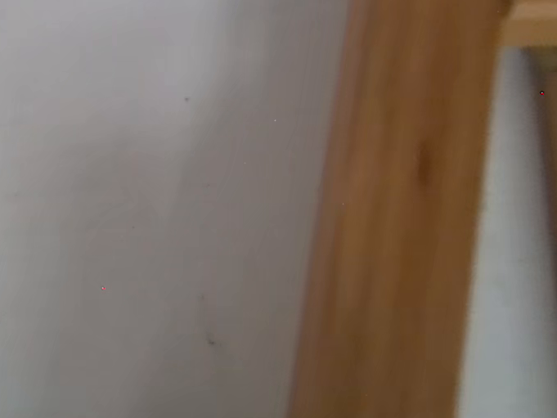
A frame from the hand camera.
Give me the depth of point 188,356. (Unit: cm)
Looks like 10.8 cm.

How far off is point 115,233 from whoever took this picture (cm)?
Estimated at 10.9 cm.

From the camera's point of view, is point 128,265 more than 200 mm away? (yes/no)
No

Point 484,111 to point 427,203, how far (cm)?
roughly 1.5 cm

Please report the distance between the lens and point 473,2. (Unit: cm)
9.3 cm from the camera.

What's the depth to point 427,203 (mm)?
Roughly 90 mm.

